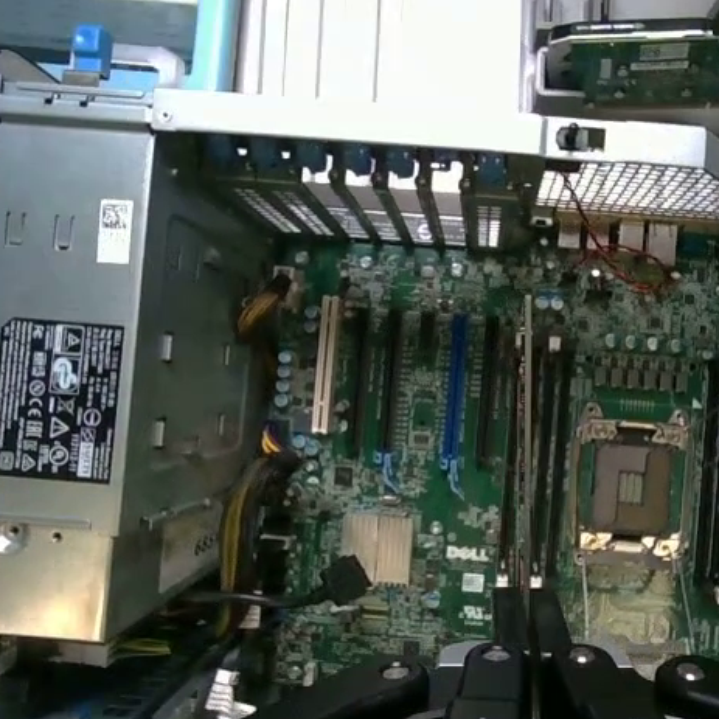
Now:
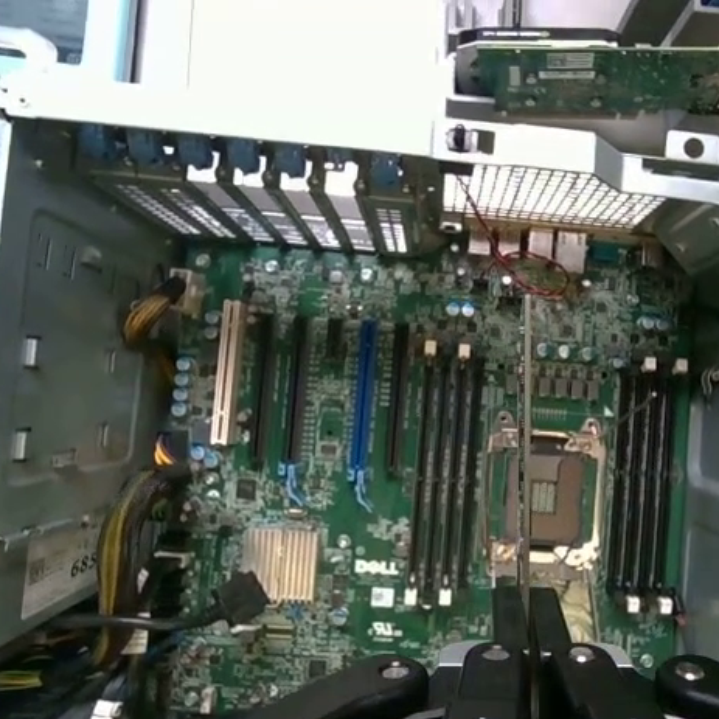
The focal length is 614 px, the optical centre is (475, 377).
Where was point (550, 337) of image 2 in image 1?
[638, 329]
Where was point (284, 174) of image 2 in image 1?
[393, 175]
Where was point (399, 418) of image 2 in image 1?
[490, 409]
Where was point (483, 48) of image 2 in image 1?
[577, 43]
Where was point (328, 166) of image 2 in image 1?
[434, 166]
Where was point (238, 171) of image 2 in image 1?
[350, 173]
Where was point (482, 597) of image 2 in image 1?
[570, 584]
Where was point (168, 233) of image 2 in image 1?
[271, 232]
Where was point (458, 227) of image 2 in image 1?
[549, 221]
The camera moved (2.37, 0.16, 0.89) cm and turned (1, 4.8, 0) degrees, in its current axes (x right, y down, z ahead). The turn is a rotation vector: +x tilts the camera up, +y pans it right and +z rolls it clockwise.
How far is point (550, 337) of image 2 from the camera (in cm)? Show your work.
Same point in image 1: (638, 329)
Lens distortion: small
Corrected for the turn = (638, 329) rotated by (-1, -4.8, 0) degrees = (584, 341)
Parallax in x = 584 - 550 = 34 px
Pixels from centre = 584 - 475 = 109 px
Depth = (focal length · move right - pixels from centre · move ahead) / parallax = (614 · 2.37 - 109 · 0.89) / 34 = (1455.18 - 97.01) / 34 = 1358.17 / 34 = 39.9 cm
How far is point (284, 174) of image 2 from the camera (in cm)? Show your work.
Same point in image 1: (393, 175)
Lens distortion: small
Corrected for the turn = (393, 175) rotated by (-1, -4.8, 0) degrees = (341, 184)
Parallax in x = 341 - 284 = 57 px
Pixels from centre = 341 - 475 = -134 px
Depth = (focal length · move right - pixels from centre · move ahead) / parallax = (614 · 2.37 - (-134) · 0.89) / 57 = (1455.18 - (-119.26)) / 57 = 1574.44 / 57 = 27.6 cm
